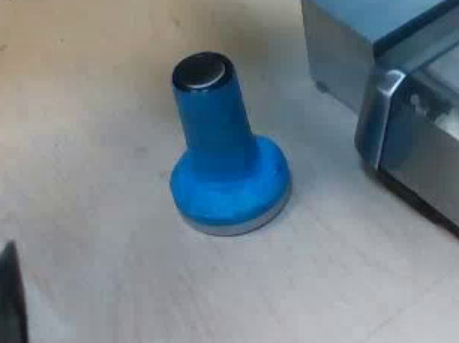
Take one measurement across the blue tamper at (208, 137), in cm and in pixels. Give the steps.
Physical size ≈ 7.5 cm
Edge pixels: (174, 68), (254, 229)
Apparent size = √((254 - 174)² + (229 - 68)²) = 180 px
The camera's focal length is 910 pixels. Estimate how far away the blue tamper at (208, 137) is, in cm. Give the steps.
Depth = focal length × physical size / apparent size = 910 × 7.5 / 180 = 37.9 cm
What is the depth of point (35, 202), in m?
0.404
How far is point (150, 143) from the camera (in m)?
0.423
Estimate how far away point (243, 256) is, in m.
0.366
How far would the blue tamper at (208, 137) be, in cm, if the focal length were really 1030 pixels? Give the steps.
Depth = focal length × physical size / apparent size = 1030 × 7.5 / 180 = 42.9 cm
